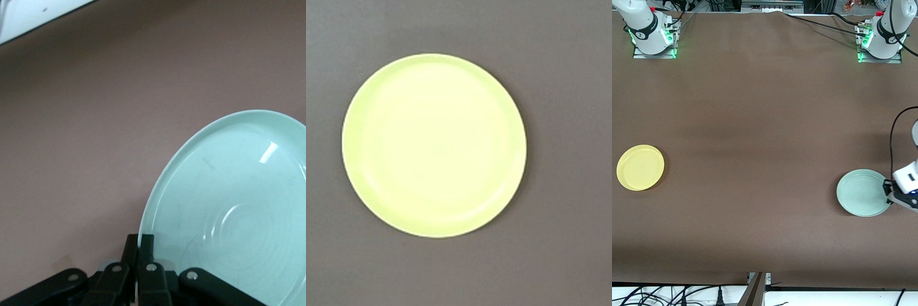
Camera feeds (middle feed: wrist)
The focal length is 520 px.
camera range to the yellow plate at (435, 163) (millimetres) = 531
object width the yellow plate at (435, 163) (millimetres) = 184
